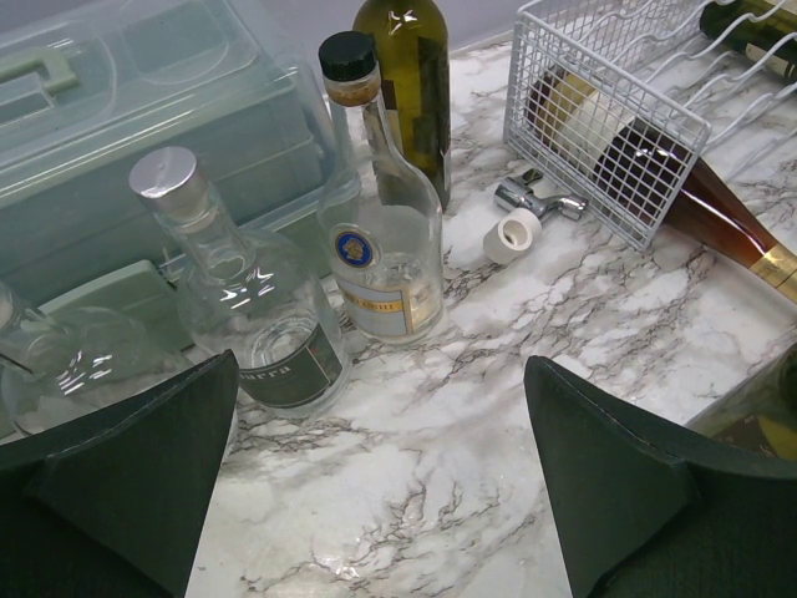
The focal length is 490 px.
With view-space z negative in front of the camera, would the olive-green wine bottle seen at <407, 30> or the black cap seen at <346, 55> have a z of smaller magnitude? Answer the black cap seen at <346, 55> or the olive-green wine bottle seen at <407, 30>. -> The black cap.
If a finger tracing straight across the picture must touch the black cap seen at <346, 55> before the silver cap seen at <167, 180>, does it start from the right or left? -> Right.
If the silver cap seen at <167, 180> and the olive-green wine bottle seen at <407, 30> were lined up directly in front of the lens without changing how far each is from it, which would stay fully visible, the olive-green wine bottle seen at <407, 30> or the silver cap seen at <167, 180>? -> The silver cap.
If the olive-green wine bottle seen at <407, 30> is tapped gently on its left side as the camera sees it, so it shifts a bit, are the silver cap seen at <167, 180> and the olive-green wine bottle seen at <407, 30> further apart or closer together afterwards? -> Further apart.
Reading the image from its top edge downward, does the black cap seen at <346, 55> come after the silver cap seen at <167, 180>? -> No.
